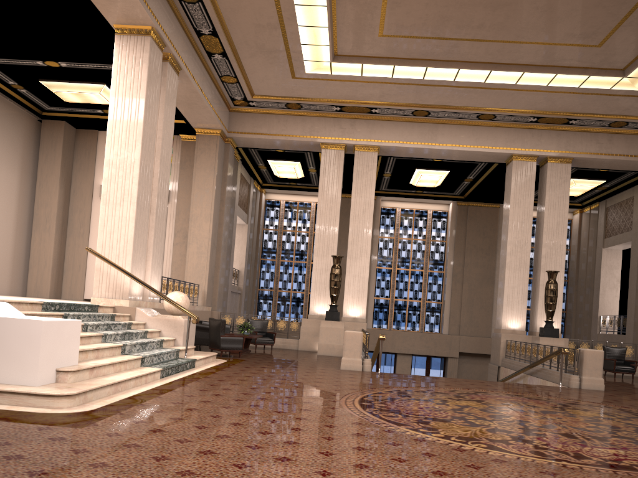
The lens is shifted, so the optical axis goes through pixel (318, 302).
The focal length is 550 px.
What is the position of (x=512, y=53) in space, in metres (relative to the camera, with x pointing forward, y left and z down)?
(12.63, -4.45, -5.73)

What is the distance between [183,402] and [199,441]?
1.80 m

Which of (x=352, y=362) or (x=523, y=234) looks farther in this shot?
(x=523, y=234)

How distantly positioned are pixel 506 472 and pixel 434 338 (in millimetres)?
18968

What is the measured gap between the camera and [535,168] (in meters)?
16.5

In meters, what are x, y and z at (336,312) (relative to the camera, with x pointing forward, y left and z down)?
(15.19, -0.47, 0.30)

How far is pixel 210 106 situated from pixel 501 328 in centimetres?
1046

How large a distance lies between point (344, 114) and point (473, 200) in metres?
8.47

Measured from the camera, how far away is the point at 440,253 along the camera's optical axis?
23864 mm

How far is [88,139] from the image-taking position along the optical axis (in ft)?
56.4

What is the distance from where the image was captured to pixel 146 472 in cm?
346

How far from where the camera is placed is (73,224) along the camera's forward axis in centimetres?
1714

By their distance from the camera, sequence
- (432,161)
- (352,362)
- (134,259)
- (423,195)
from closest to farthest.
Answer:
(134,259) → (352,362) → (432,161) → (423,195)

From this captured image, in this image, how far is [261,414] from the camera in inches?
224

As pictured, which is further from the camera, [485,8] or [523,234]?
[523,234]

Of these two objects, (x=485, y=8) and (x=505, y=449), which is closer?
(x=505, y=449)

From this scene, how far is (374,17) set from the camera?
38.0 ft

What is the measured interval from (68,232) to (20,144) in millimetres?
2813

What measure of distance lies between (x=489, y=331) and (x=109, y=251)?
1692cm

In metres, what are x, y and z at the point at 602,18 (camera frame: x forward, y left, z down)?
(11.00, -5.69, -5.68)

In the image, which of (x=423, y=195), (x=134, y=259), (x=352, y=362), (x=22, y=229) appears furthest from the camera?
(x=423, y=195)

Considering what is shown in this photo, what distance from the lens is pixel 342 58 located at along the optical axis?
13.4m

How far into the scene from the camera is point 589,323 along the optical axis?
2155 centimetres
